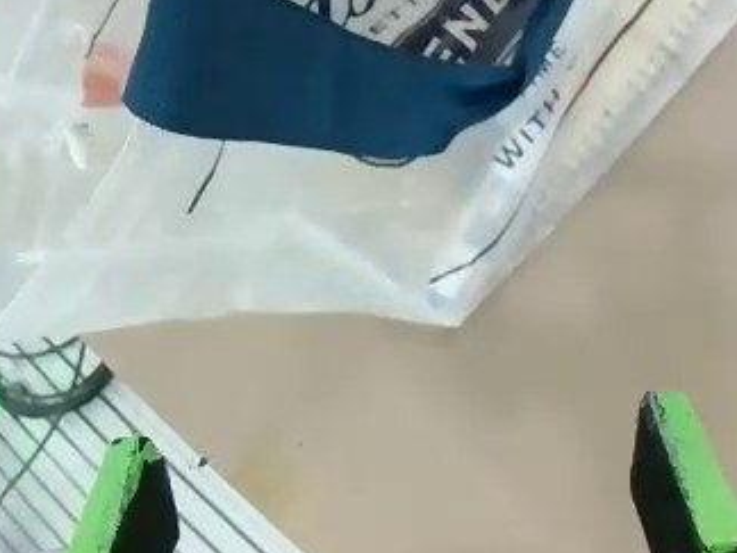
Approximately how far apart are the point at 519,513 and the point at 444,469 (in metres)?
0.046

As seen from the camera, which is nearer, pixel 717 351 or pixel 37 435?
pixel 717 351

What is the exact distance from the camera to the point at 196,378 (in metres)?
0.491

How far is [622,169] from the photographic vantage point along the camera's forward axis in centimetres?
40.3

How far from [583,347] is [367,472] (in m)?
0.135

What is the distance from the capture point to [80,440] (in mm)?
645

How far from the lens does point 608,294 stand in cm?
40.5

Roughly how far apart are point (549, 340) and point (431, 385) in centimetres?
6.8

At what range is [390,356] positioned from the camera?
1.464ft

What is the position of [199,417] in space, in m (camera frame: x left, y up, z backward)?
(0.101, -0.086, -0.490)

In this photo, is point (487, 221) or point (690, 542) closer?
point (690, 542)

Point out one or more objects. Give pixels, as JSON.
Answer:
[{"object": "bag", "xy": [326, 71]}]

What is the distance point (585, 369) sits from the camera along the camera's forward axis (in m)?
0.407

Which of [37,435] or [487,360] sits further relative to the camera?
[37,435]

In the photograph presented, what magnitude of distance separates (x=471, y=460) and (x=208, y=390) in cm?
16.5

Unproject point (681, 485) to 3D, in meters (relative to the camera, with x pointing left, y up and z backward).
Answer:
(-0.041, -0.027, -0.101)

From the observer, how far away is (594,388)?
0.405m

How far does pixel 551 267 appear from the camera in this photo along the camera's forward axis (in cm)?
41.6
